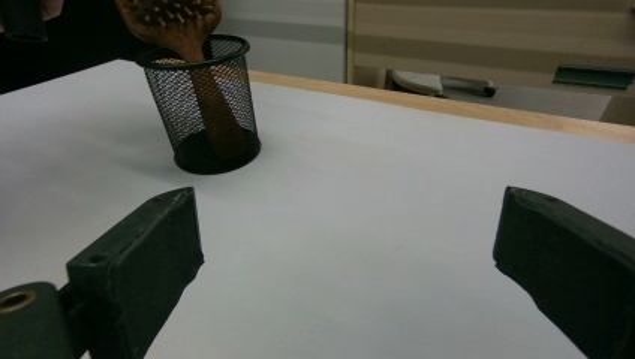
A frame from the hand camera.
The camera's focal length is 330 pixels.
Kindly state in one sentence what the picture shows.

The picture shows the two dark fingers of an open gripper in front of a white table on which a wooden hairbrush stands in a black mesh holder.

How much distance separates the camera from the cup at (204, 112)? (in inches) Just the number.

10.2

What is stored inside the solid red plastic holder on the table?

The holder is not solid red plastic but black mesh, and it contains a wooden hairbrush.

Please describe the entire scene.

A white tabletop fills most of the view, with a black mesh holder containing a wooden hairbrush standing toward the upper left. Two dark gripper fingers extend into the foreground from the left and right sides. Behind the table, light-coloured furniture panels are visible, one of which bears a dark rectangular fitting.

